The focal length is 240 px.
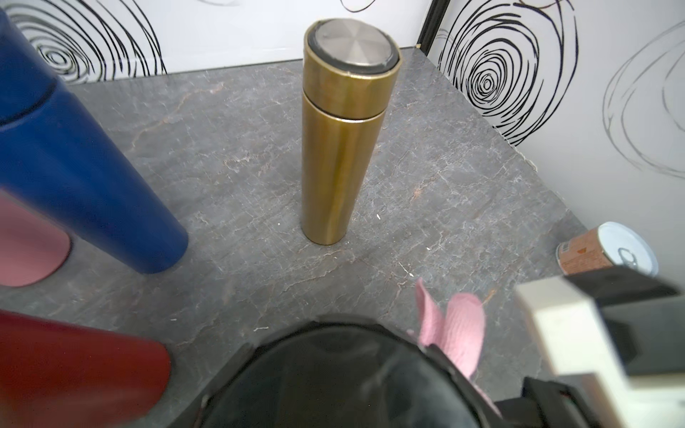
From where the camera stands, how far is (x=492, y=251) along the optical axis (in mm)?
355

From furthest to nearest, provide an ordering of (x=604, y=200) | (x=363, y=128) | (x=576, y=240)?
(x=604, y=200), (x=576, y=240), (x=363, y=128)

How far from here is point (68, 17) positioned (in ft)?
1.204

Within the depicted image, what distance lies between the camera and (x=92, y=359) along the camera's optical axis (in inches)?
5.86

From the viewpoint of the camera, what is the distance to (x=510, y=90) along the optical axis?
511mm

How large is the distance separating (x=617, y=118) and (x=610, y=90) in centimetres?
4.3

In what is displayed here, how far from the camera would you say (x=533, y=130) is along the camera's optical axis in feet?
1.617

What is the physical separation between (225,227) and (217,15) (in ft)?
1.269

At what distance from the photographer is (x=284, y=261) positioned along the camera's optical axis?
303 millimetres

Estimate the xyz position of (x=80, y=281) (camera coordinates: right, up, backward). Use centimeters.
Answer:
(-28.2, -6.6, -25.9)

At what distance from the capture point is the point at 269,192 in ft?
1.143

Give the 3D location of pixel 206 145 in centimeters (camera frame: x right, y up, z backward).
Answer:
(-20.8, 10.3, -37.1)

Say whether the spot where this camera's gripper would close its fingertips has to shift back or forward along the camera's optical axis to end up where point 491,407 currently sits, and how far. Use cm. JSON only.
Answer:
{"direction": "back", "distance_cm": 3.3}

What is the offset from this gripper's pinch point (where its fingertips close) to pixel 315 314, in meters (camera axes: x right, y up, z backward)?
(-0.028, -0.056, -0.183)

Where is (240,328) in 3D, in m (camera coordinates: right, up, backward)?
(-0.109, -0.114, -0.261)

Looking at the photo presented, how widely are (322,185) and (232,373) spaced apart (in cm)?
16.6

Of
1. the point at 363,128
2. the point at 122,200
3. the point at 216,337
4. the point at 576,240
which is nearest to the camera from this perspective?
the point at 363,128

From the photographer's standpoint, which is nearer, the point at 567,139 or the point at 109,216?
the point at 109,216

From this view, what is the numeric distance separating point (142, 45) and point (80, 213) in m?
0.414

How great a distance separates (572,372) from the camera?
0.316 feet

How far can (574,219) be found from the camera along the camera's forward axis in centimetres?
41.2

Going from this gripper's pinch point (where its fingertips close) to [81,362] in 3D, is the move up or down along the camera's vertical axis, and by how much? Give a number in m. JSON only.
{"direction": "down", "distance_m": 0.031}

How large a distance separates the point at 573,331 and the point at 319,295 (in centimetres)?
23.2

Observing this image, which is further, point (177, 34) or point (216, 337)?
point (177, 34)

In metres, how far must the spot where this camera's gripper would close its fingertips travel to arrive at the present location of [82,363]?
0.163

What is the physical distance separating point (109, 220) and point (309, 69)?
0.629 ft

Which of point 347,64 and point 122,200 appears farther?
point 122,200
